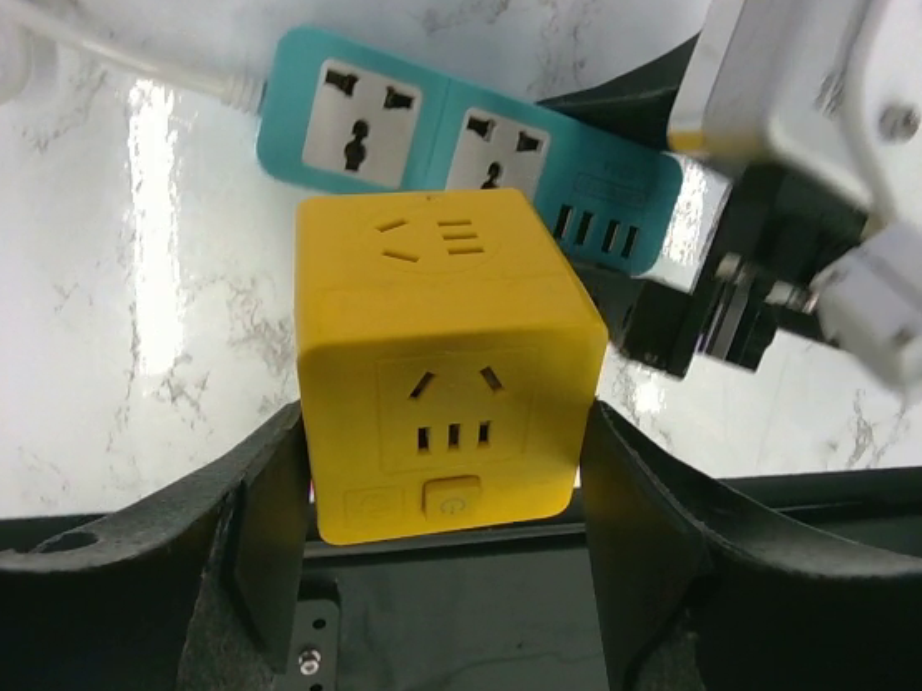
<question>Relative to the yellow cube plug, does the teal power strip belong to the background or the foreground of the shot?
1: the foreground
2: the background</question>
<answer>2</answer>
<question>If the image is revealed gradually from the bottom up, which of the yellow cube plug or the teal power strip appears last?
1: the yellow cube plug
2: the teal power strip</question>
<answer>2</answer>
